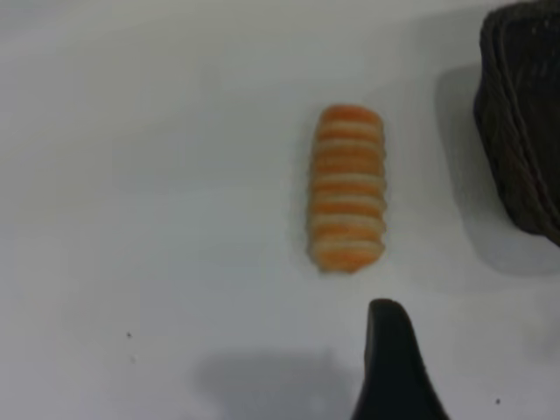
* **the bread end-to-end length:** 147 mm
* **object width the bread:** 64 mm
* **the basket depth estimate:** 409 mm
